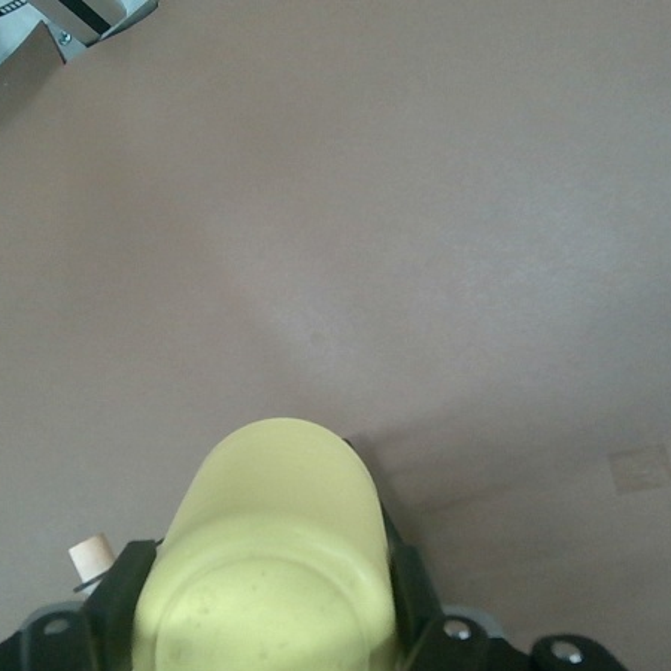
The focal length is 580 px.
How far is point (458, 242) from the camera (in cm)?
34.5
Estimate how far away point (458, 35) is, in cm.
34.4
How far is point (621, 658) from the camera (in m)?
0.319
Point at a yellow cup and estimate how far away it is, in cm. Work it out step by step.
Location: (267, 604)
Opposite edges: (154, 567), (386, 567)
Size in pixels = 386 − 154 = 232 px
Actual size ≈ 5.4 cm
Depth = focal length × actual size ÷ size in pixels = 580 × 5.4 ÷ 232 = 13.5 cm
